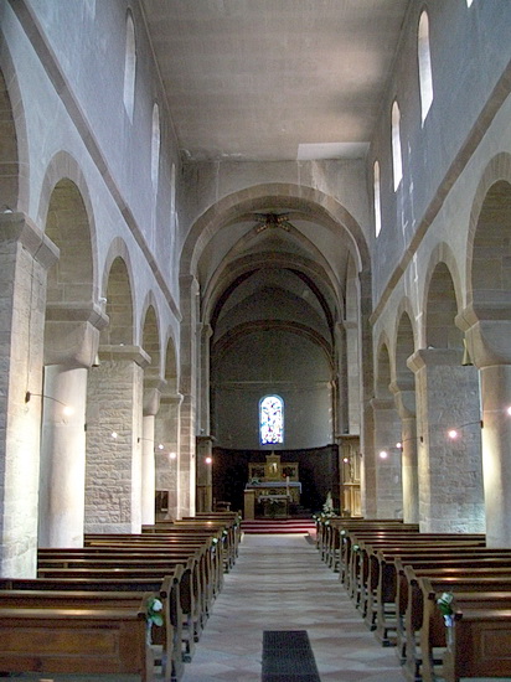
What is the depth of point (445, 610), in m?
6.012
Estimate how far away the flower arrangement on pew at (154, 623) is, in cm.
602.3
